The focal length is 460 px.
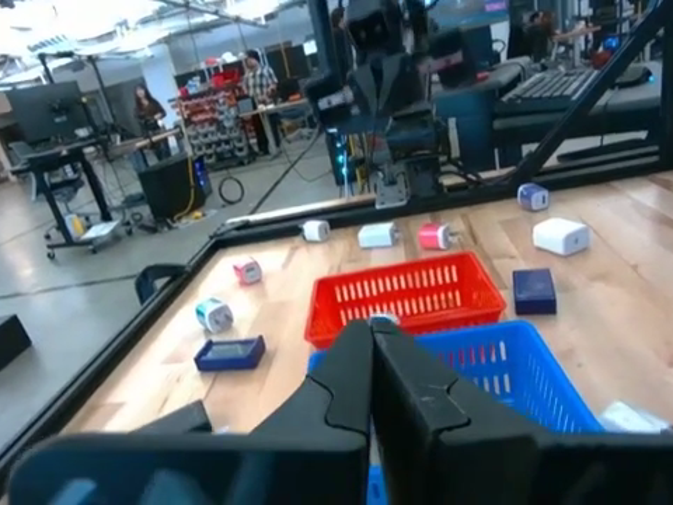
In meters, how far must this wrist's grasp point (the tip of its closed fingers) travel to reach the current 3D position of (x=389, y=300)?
0.338

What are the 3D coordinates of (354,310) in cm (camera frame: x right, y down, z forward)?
(1.7, 5.7, 44.9)

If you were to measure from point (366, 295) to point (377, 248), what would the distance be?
20.0 centimetres

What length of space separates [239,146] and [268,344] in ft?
15.131

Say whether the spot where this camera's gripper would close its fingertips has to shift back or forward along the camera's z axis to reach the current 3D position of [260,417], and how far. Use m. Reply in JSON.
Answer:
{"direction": "forward", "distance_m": 0.256}

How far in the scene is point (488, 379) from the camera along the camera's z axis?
1.050 feet

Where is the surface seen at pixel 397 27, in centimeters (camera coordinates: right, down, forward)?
(6.5, -24.3, 49.1)

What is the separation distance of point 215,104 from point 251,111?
37.9cm

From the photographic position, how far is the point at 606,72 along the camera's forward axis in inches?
25.54

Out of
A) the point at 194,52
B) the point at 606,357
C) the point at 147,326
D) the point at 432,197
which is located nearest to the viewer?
the point at 606,357

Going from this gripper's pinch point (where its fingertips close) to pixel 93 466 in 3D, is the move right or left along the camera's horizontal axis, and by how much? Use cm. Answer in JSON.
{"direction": "left", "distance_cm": 2.7}

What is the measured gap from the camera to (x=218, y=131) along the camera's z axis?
4717mm

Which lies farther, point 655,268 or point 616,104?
point 616,104

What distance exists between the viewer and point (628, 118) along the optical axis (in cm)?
87.2

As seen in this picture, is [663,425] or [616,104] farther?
[616,104]

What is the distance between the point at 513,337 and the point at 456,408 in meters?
0.268

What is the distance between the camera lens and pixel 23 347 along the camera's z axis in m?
2.522

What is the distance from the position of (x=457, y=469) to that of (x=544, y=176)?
2.434 ft

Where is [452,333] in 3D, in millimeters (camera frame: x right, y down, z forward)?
(80, 56, 317)

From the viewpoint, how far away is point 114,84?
4514 mm

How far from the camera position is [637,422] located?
0.816ft

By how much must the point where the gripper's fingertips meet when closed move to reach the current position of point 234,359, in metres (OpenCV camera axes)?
(-0.105, 0.082, 0.321)

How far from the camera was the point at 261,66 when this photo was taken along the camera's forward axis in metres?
4.620

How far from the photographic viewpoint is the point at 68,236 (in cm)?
391.5

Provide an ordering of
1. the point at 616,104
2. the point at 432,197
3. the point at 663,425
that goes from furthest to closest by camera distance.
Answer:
the point at 616,104, the point at 432,197, the point at 663,425

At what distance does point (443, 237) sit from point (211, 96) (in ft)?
14.922

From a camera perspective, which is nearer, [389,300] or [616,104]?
[389,300]
